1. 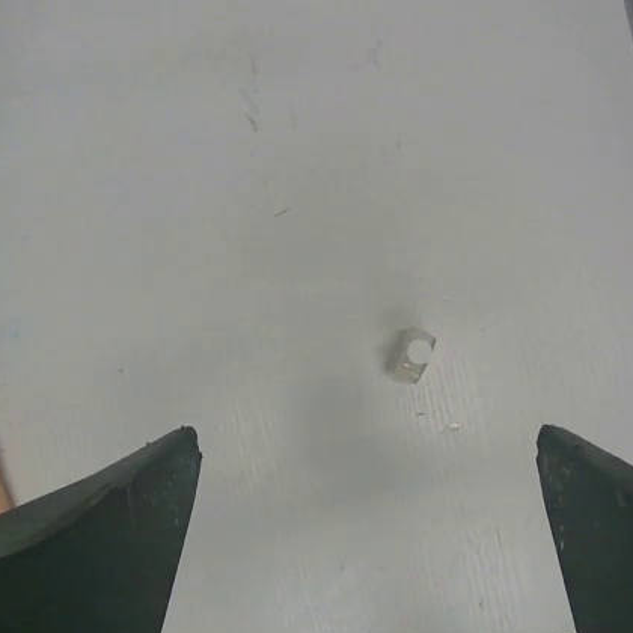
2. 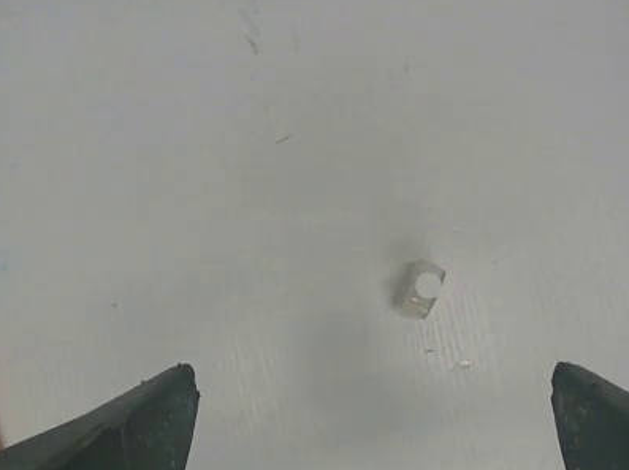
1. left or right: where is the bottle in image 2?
right
